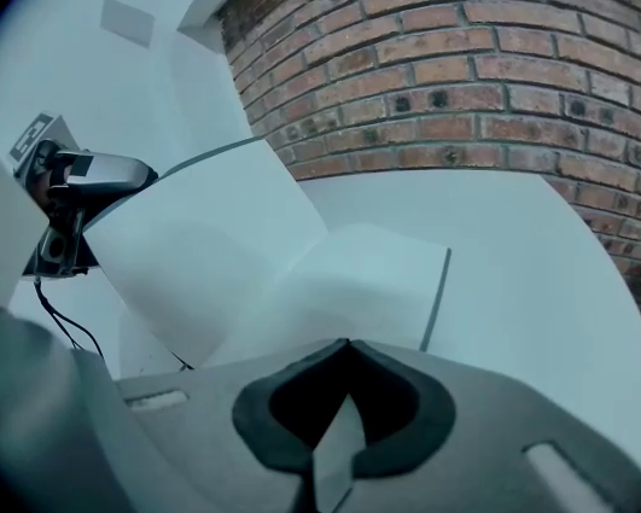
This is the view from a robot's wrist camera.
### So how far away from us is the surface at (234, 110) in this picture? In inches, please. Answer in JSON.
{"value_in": 20.1}

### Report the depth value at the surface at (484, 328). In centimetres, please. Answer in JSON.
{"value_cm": 8.8}

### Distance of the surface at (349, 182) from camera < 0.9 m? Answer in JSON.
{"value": true}

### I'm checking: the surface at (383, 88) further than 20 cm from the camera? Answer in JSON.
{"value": true}

